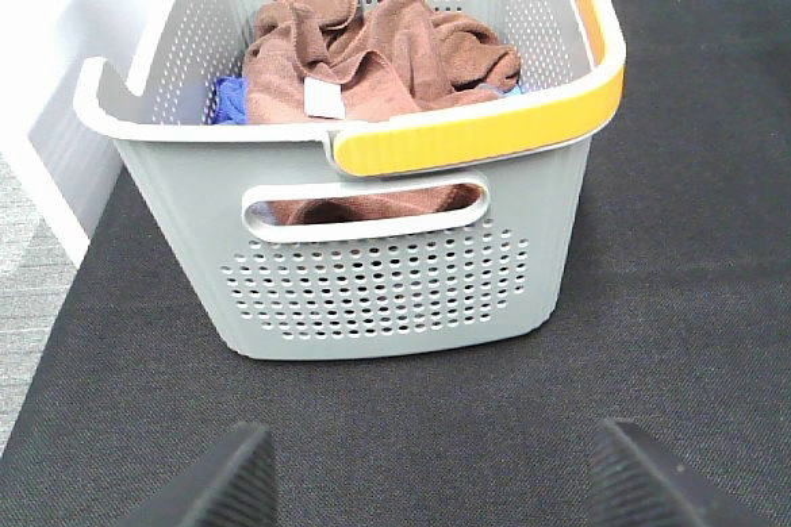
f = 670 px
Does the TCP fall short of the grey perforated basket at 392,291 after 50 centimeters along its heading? no
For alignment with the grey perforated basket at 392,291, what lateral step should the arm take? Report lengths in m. 0.018 meters left
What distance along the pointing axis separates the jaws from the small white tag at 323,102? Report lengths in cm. 38.4 centimeters
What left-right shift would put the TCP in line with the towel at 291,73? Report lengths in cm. 9.4 centimeters left
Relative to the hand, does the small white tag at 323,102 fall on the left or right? left
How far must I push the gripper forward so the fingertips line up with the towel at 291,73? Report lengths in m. 0.406 meters
